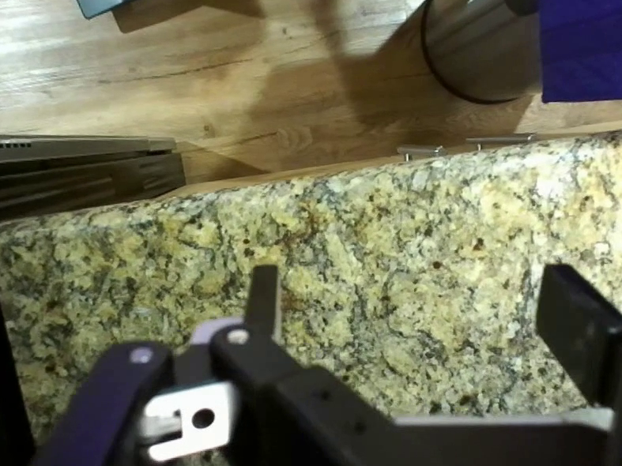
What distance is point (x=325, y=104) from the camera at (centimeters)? 122.2 cm.
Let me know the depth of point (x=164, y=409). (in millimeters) 109 mm.
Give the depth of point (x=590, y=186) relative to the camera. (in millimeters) 403 mm.
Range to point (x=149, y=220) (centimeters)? 39.3 cm.
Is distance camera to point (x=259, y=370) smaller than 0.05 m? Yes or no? No.
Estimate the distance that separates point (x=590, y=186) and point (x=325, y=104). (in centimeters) 86.8 cm.
